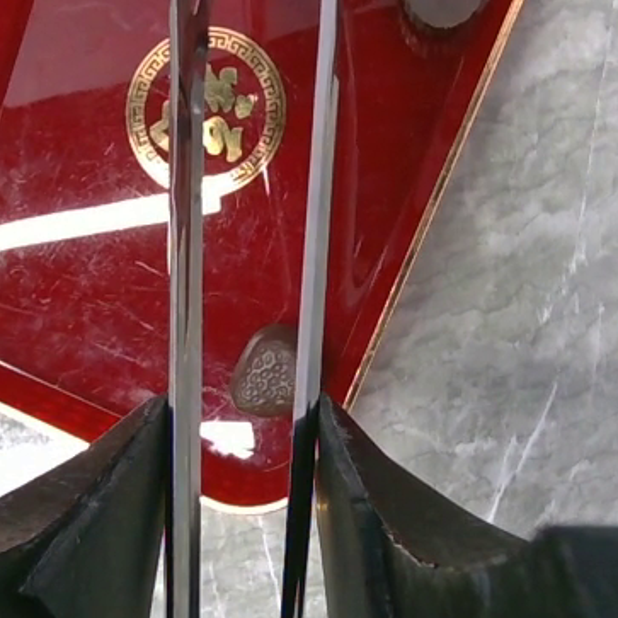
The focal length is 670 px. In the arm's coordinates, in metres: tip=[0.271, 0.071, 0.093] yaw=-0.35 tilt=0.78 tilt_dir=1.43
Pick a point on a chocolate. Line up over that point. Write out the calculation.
Chocolate: pixel (264, 375)
Where the gripper would land: (292, 362)
Offset right in the picture ≈ -0.009 m
Offset up in the picture ≈ -0.004 m
Picture right, in the arm's axes = (cos(yaw), sin(yaw)) = (cos(-0.35), sin(-0.35)) = (0.939, -0.343)
Picture up, in the arm's axes = (-sin(yaw), cos(yaw)) = (0.343, 0.939)
Move = offset right × picture right + offset up × picture up = -0.009 × (0.939, -0.343) + (-0.004) × (0.343, 0.939) = (-0.010, -0.001) m
Goal = tip + move = (0.271, 0.071) + (-0.010, -0.001) = (0.261, 0.070) m
Distance to move = √((-0.010)² + (-0.001)²) = 0.010 m
Lined up already (within 0.02 m)? 0.010 < 0.02, so yes
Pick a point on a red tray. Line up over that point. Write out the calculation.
Red tray: pixel (26, 283)
Where the gripper would land: (292, 362)
Offset right in the picture ≈ -0.101 m
Offset up in the picture ≈ 0.024 m
Picture right, in the arm's axes = (cos(yaw), sin(yaw)) = (cos(-0.35), sin(-0.35)) = (0.939, -0.343)
Picture up, in the arm's axes = (-sin(yaw), cos(yaw)) = (0.343, 0.939)
Move = offset right × picture right + offset up × picture up = -0.101 × (0.939, -0.343) + 0.024 × (0.343, 0.939) = (-0.087, 0.057) m
Goal = tip + move = (0.271, 0.071) + (-0.087, 0.057) = (0.184, 0.128) m
Distance to move = √((-0.087)² + 0.057²) = 0.104 m
Lined up already (within 0.02 m)? 0.104 ≥ 0.02, so no
